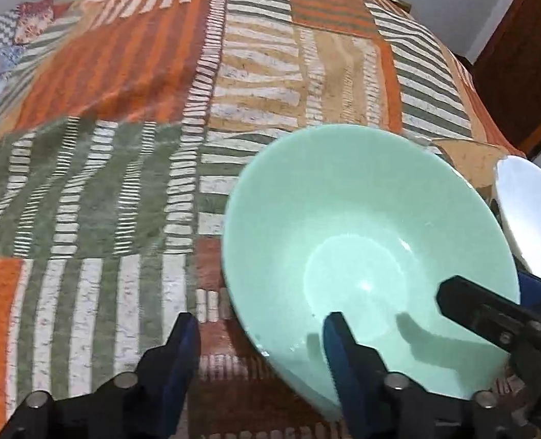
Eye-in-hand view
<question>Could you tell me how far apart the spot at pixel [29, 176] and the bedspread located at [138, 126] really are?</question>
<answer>The distance is about 9.1 cm.</answer>
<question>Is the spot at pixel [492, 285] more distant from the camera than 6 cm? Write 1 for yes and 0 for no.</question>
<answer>1</answer>
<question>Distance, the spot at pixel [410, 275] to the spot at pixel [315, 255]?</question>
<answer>Just about 5.8 cm.</answer>
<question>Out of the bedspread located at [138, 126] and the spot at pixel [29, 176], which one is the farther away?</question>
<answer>The bedspread located at [138, 126] is more distant.</answer>
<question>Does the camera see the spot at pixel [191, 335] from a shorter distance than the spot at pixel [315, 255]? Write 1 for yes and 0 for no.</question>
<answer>1</answer>
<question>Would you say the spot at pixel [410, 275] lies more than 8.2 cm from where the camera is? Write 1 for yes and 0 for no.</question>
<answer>1</answer>
